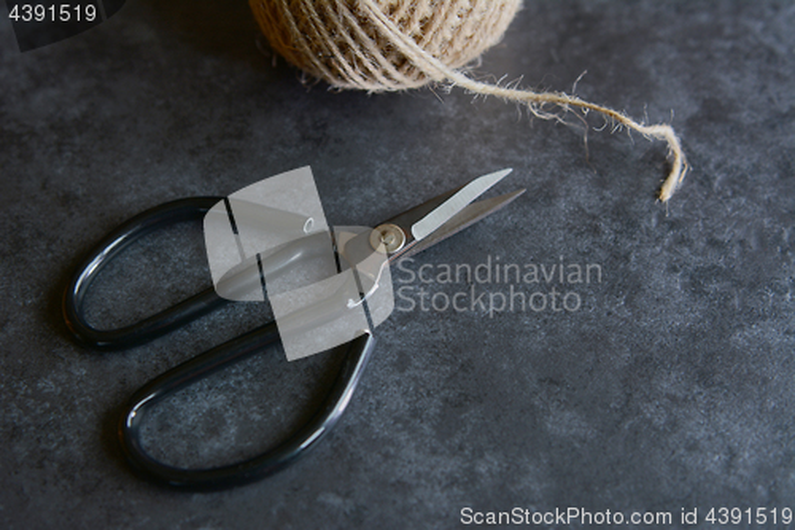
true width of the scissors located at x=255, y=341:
9.8 cm.
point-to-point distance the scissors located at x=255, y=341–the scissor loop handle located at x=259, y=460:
4.1 cm.
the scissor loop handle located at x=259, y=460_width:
4.7 cm.
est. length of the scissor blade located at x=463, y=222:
5.5 cm.
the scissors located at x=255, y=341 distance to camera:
32.9 cm.
